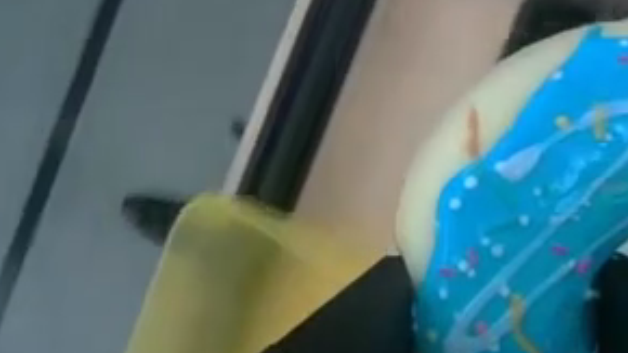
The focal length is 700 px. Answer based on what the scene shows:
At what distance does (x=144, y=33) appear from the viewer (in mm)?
1701

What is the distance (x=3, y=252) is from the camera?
1904 millimetres

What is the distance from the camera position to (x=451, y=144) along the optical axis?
0.09 meters

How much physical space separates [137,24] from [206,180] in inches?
17.63

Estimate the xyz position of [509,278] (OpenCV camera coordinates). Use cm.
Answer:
(2.5, 1.3, 8.8)

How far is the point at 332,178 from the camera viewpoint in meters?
0.32

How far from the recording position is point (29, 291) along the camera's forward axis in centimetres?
182.9

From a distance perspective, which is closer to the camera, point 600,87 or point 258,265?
point 600,87

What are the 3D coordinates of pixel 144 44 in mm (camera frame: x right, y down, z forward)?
(-379, -305, 1697)

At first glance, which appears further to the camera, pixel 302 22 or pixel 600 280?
pixel 302 22

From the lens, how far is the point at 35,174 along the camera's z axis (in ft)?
6.13

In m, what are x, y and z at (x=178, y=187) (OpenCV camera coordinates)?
(-0.279, 0.022, 1.576)

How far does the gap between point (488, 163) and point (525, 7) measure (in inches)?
5.75

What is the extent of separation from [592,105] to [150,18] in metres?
1.70

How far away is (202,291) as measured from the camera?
0.29 m

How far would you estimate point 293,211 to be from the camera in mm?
328

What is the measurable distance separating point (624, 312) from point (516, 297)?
0.01 m

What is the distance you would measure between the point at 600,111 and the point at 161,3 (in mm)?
1682

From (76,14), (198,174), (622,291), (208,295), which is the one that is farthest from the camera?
(76,14)

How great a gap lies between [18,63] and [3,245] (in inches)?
18.41

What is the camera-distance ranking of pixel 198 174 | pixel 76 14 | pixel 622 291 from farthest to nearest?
pixel 76 14 → pixel 198 174 → pixel 622 291

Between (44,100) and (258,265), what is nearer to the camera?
(258,265)

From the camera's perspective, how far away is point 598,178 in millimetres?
86
